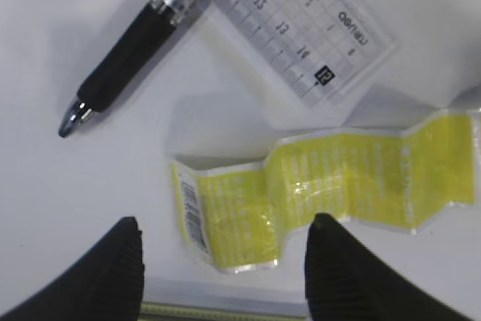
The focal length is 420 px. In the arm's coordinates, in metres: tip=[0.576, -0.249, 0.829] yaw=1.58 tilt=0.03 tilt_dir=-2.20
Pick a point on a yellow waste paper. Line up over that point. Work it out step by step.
Yellow waste paper: at (393, 178)
Where the gripper would land: (221, 199)
Error right in the image ≈ 0.059 m
Error up in the image ≈ 0.002 m
Image right, in the arm's axes = (cos(yaw), sin(yaw)) = (cos(1.58), sin(1.58)) = (-0.009, 1.000)
Image up, in the arm's axes = (-sin(yaw), cos(yaw)) = (-1.000, -0.009)
Move = error right * image right + error up * image up = 0.059 * (-0.009, 1.000) + 0.002 * (-1.000, -0.009) = (-0.003, 0.059) m
Goal = tip + move = (0.576, -0.249) + (-0.003, 0.059) = (0.573, -0.190) m
Distance to move = sqrt((-0.003)^2 + 0.059^2) = 0.059 m
Already lined up (within 0.02 m)? 0.059 >= 0.02, so no
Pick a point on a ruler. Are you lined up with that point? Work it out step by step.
Ruler: at (289, 1)
Where the gripper would land: (221, 199)
Error right in the image ≈ 0.021 m
Error up in the image ≈ 0.059 m
Image right, in the arm's axes = (cos(yaw), sin(yaw)) = (cos(1.58), sin(1.58)) = (-0.009, 1.000)
Image up, in the arm's axes = (-sin(yaw), cos(yaw)) = (-1.000, -0.009)
Move = error right * image right + error up * image up = 0.021 * (-0.009, 1.000) + 0.059 * (-1.000, -0.009) = (-0.059, 0.020) m
Goal = tip + move = (0.576, -0.249) + (-0.059, 0.020) = (0.517, -0.229) m
Distance to move = sqrt((-0.059)^2 + 0.020^2) = 0.062 m
Lined up (within 0.02 m)? 0.062 >= 0.02, so no
